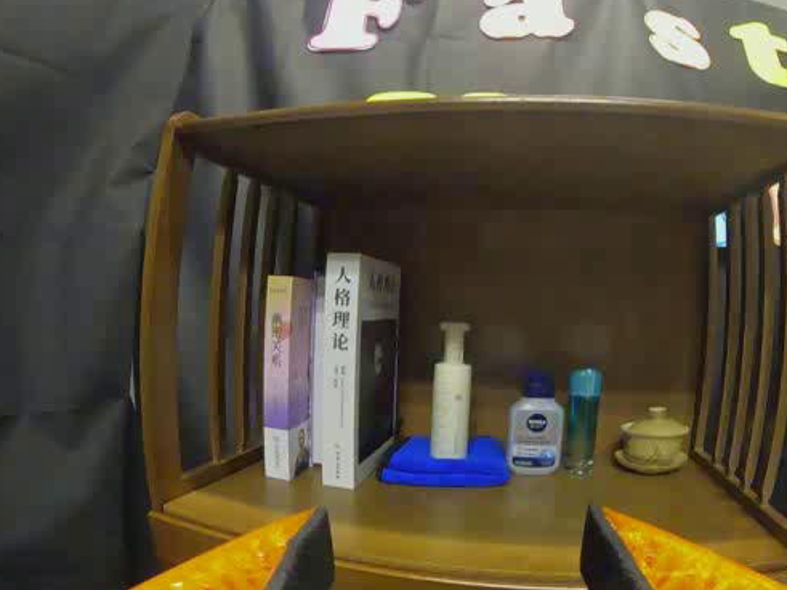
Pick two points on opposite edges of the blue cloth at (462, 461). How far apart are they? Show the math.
Actual size ≈ 12.4 cm
Edges: (388, 461), (505, 461)
Apparent size = 505 − 388 = 117 px
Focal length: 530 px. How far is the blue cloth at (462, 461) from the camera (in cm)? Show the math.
Depth = focal length × actual size / apparent size = 530 × 12.4 / 117 = 56.2 cm
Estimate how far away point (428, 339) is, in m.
0.709
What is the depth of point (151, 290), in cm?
38.4
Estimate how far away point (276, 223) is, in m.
0.606
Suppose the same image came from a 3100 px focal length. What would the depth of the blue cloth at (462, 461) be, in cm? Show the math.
Depth = focal length × actual size / apparent size = 3100 × 12.4 / 117 = 328.5 cm
